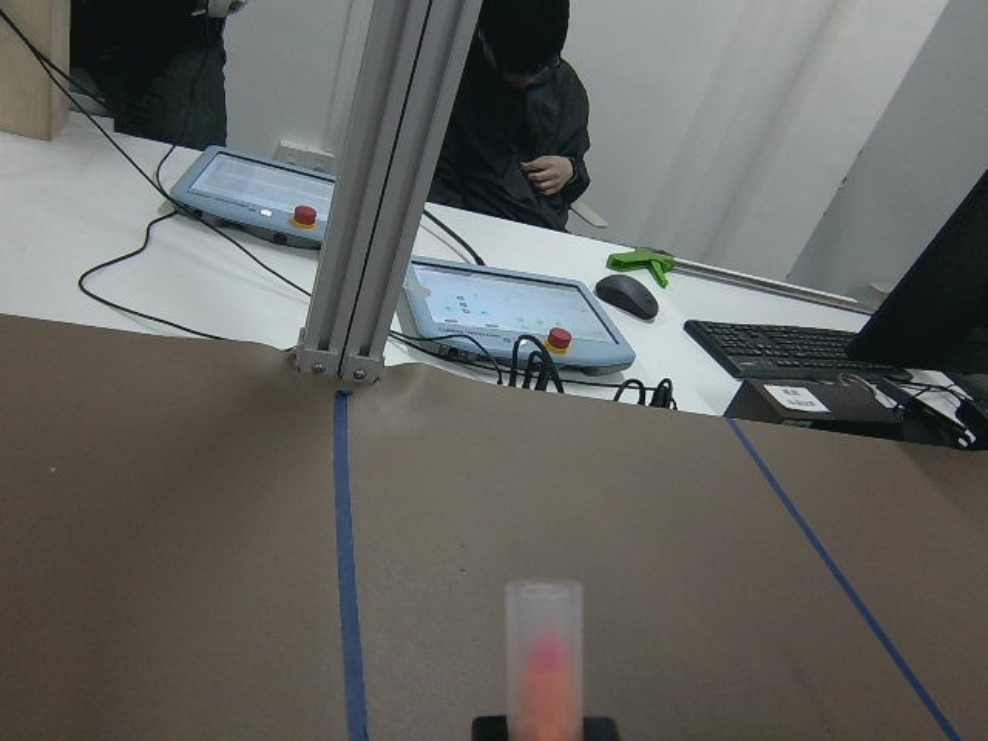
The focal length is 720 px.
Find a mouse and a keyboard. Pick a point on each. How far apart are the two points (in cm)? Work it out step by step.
Mouse: pixel (622, 292), depth ≈ 114.6 cm
Keyboard: pixel (752, 351), depth ≈ 113.1 cm
Gap across the image ≈ 22.3 cm
Depth gap = 114.6 - 113.1 = 1.5 cm
Straight-line distance = √(gap across the image² + depth gap²) = √(22.3² + 1.5²) = 22.4 cm
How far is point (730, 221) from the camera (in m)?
2.495
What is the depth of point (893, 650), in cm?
52.5
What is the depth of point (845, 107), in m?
2.085
